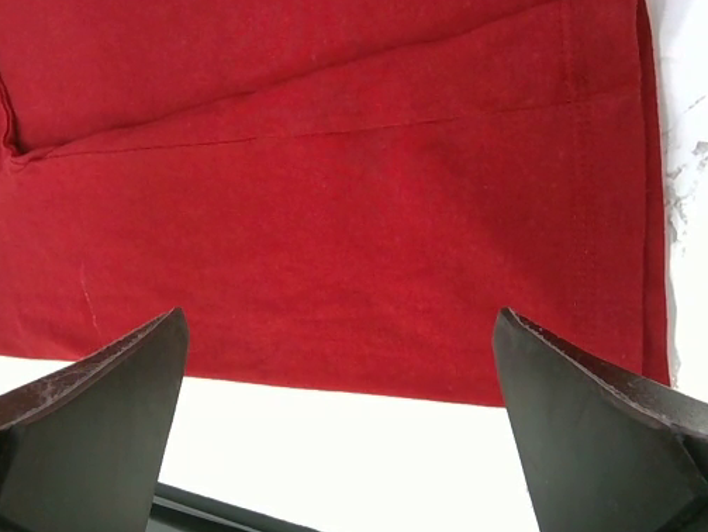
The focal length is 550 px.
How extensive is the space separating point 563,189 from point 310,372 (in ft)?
0.531

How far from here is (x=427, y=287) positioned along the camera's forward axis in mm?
257

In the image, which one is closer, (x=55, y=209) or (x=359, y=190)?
(x=359, y=190)

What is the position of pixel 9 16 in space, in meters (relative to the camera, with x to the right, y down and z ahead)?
(-0.224, -0.162, 0.345)

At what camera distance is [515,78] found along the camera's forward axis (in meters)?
0.212

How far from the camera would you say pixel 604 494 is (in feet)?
0.291

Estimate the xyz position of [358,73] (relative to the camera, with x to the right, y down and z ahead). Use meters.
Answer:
(0.002, -0.085, 0.241)

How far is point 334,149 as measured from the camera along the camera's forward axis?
25.8 centimetres

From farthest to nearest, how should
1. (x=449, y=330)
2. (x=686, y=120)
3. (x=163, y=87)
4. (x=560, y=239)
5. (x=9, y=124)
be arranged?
(x=9, y=124) → (x=163, y=87) → (x=449, y=330) → (x=560, y=239) → (x=686, y=120)

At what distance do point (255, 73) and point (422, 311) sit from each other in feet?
0.472

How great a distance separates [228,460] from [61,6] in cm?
30.0

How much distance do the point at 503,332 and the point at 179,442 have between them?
0.296 meters

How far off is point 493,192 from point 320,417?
0.161 m

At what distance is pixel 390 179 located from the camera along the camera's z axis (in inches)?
9.85

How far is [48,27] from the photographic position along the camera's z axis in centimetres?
33.1

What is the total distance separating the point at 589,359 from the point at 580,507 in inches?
1.06

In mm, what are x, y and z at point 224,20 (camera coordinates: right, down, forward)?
(-66, -124, 273)

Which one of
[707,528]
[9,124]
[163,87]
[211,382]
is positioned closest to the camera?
[707,528]

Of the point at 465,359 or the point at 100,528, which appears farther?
the point at 465,359

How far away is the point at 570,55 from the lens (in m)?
0.200

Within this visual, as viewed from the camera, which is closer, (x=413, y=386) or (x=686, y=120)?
(x=686, y=120)

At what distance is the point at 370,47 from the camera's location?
0.242 metres

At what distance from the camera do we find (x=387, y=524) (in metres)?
0.308
